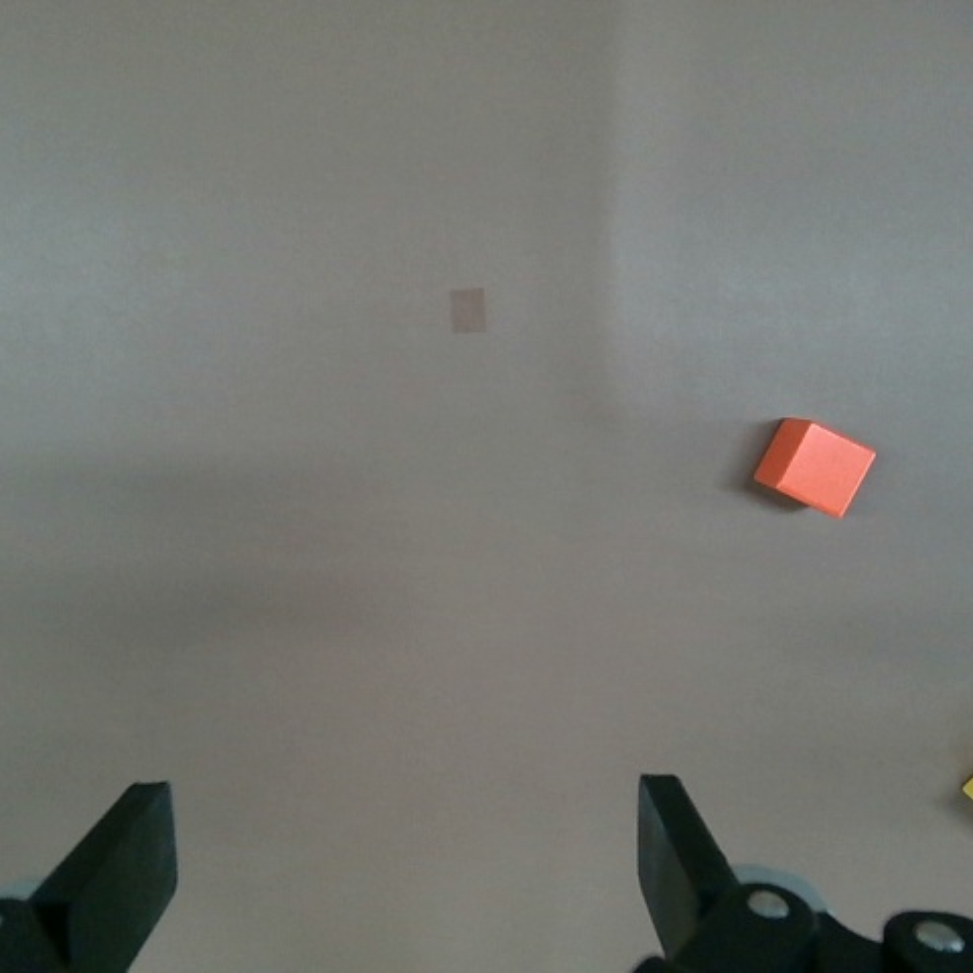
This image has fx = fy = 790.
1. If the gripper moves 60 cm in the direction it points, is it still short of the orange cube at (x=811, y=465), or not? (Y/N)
N
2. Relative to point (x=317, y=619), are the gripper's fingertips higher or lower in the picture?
In the picture, the gripper's fingertips appear lower than point (x=317, y=619).
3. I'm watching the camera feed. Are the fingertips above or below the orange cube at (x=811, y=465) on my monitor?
The fingertips appear below the orange cube at (x=811, y=465) in the camera image.
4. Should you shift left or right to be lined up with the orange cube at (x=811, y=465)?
Going by the photo, right.
